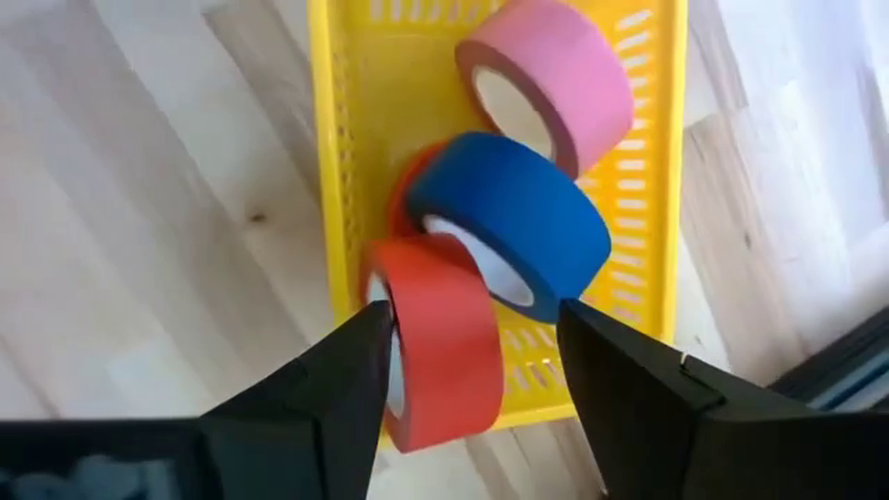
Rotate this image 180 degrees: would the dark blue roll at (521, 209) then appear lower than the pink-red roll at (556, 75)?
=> No
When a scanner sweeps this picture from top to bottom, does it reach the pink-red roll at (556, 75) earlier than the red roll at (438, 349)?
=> Yes
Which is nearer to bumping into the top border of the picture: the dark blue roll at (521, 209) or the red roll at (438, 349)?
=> The dark blue roll
